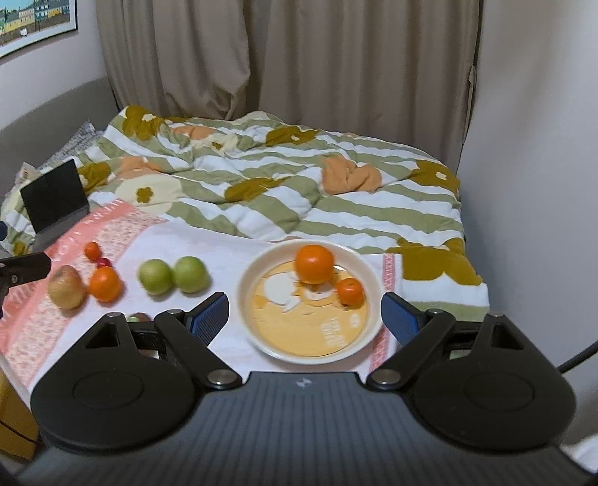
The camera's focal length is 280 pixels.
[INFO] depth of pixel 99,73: 125.6 cm
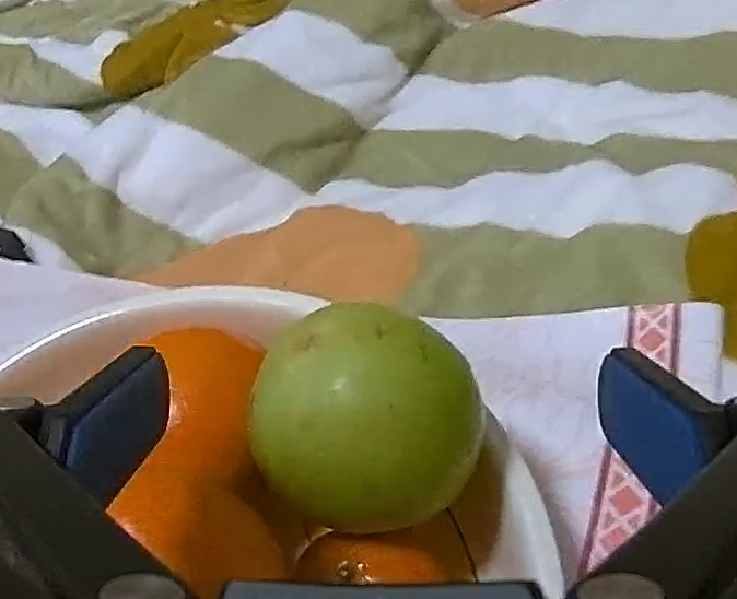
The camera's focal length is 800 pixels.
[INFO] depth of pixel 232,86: 59.2 cm
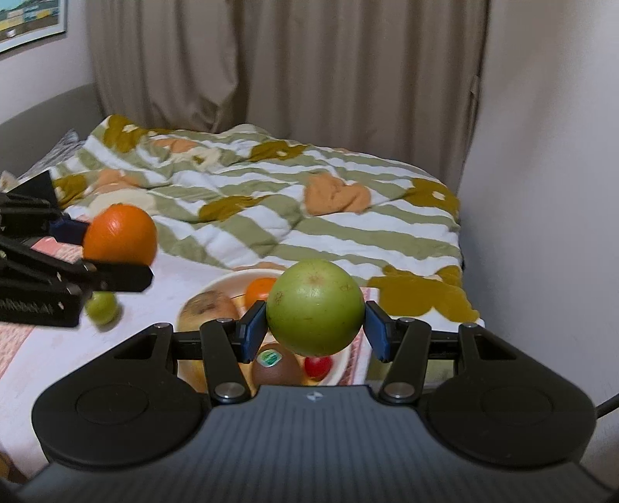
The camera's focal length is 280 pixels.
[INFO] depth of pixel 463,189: 115.6 cm
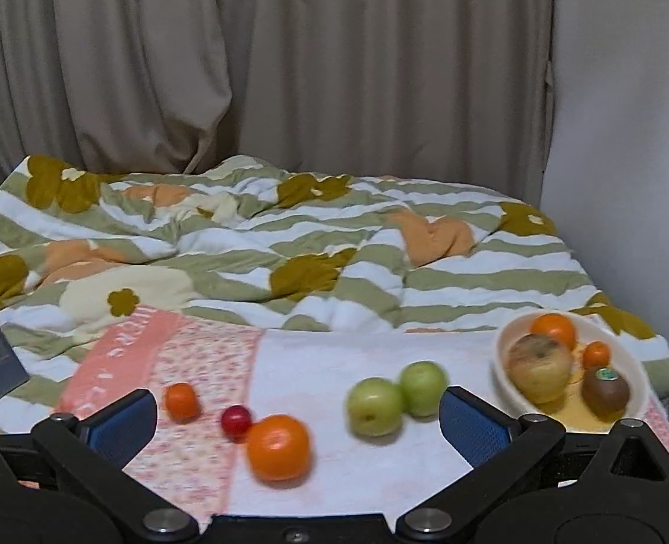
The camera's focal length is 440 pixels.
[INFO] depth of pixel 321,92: 144.0 cm
